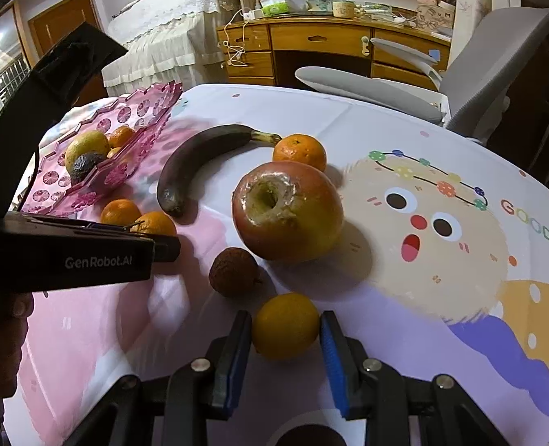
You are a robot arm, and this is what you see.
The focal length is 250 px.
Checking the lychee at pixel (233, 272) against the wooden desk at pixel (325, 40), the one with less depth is the lychee.
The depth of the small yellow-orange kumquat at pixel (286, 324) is four inches.
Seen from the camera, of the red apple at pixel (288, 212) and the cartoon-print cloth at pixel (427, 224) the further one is the cartoon-print cloth.
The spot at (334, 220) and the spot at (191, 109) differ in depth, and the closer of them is the spot at (334, 220).
